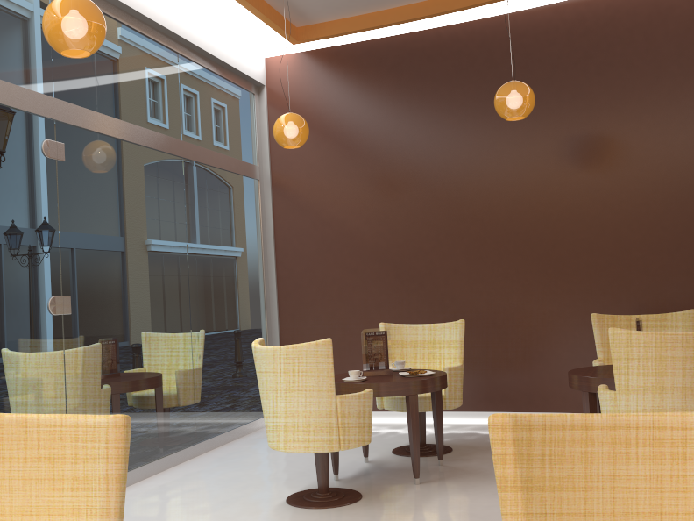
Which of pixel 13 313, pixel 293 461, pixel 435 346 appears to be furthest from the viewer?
pixel 435 346

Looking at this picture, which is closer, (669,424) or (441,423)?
(669,424)

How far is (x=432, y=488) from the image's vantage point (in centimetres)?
497

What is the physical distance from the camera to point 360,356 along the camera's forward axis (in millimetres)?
7752

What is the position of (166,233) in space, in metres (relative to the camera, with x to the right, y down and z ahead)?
(-1.45, -0.21, 6.20)

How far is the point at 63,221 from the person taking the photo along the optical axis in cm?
499

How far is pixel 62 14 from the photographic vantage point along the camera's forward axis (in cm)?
358

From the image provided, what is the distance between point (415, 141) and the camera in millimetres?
7617

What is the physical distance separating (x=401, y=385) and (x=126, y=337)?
2026 mm

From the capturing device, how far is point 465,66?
24.5ft

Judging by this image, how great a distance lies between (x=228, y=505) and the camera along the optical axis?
481 cm

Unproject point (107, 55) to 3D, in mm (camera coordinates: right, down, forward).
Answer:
(-1740, -1485, 5585)

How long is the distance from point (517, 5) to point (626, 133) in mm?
1618

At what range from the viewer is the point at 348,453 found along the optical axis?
244 inches

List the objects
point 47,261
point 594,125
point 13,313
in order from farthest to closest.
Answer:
point 594,125 > point 47,261 > point 13,313

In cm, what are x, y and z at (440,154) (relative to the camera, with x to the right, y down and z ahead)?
(90, -102, 753)

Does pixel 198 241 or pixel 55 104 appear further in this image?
pixel 198 241

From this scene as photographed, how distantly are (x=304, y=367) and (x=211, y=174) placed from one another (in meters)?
3.02

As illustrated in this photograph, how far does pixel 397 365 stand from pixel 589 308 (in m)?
2.15

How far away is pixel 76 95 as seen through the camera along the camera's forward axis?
5.21 meters

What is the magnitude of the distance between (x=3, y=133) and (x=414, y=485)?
11.0ft

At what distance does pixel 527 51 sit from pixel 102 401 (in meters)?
4.83
